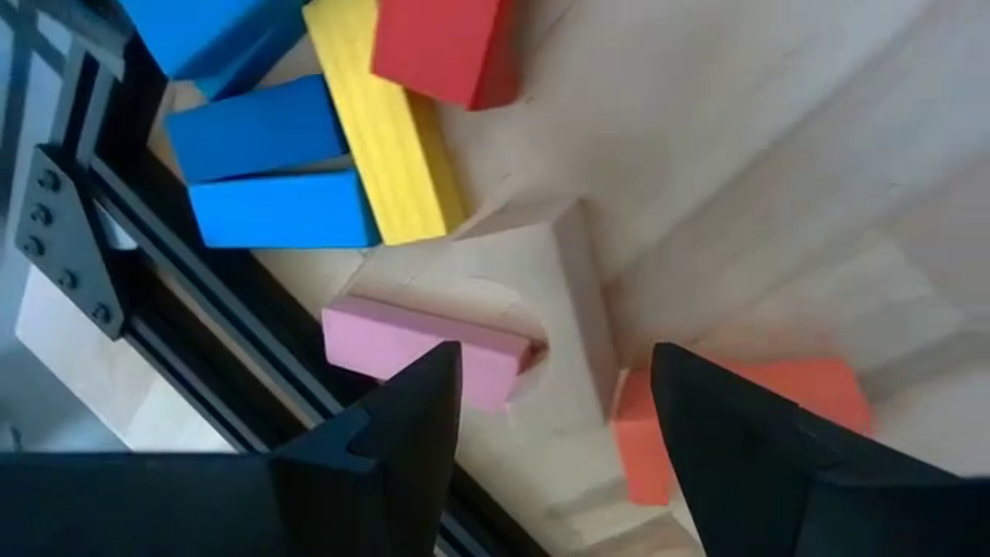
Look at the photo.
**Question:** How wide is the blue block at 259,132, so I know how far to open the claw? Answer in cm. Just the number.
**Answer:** 2.4

